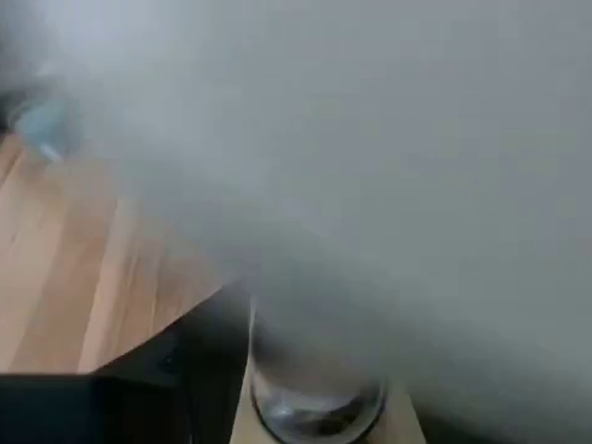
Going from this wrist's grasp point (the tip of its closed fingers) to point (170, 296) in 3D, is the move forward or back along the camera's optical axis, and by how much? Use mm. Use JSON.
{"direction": "forward", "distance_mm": 137}

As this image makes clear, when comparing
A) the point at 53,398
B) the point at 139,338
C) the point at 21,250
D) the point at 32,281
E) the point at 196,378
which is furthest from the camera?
the point at 21,250

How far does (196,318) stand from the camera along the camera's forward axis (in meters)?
0.08

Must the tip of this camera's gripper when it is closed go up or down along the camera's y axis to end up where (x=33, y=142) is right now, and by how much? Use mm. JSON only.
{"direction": "up", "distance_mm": 95}

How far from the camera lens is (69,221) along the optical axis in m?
0.32

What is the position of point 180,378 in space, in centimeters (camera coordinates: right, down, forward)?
(-1.7, 2.3, 5.7)

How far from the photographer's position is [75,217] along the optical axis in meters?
0.32

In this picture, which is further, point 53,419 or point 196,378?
point 196,378

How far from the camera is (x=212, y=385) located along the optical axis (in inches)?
2.70

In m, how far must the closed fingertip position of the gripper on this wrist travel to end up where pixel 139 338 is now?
0.16

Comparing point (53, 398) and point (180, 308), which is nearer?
point (53, 398)

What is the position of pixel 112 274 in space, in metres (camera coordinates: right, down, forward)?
(-0.126, 0.036, 0.269)

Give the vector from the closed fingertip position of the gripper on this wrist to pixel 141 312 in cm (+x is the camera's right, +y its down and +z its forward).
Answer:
(-10.3, 3.7, 13.3)

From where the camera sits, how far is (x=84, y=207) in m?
0.33

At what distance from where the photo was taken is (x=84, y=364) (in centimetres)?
22.5

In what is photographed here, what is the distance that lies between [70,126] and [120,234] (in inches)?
6.48

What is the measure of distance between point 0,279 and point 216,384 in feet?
0.97

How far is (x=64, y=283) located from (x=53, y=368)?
6.5cm

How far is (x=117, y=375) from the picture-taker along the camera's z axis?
5.2 cm

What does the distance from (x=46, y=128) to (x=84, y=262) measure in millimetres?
166

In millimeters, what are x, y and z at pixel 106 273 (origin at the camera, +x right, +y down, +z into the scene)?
(-131, 35, 271)

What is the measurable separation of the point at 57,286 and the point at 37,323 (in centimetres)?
2.8

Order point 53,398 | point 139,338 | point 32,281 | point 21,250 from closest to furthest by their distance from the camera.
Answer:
point 53,398
point 139,338
point 32,281
point 21,250

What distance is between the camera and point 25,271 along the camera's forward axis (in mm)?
285

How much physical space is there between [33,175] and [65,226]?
4.06 inches

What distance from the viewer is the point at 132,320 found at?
0.24m

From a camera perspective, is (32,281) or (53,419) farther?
(32,281)
